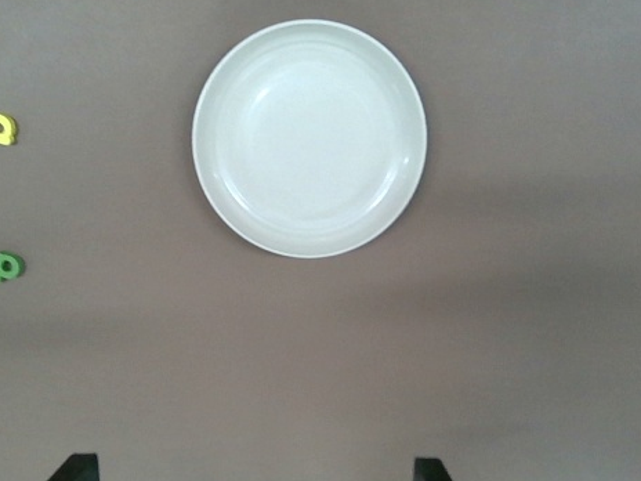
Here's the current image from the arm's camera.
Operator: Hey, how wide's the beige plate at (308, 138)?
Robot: 20.0 cm
